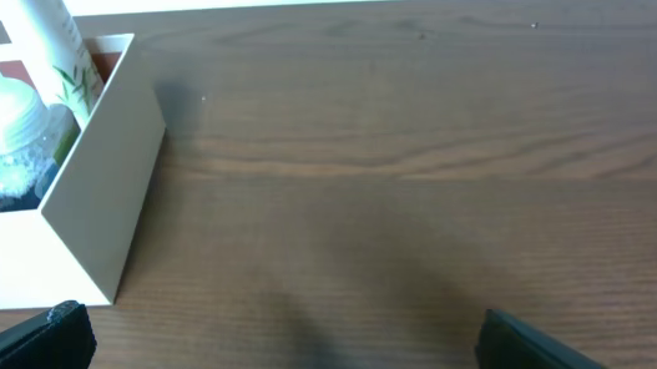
the bottle at (39,24) depth from viewpoint: 26.3 centimetres
the bottle at (39,24) sideways distance from gripper: left: 15.8 centimetres
EE vertical move in image to aim at the bottle at (39,24): up
sideways offset of the box at (30,258) from fingertips: left: 13.4 centimetres
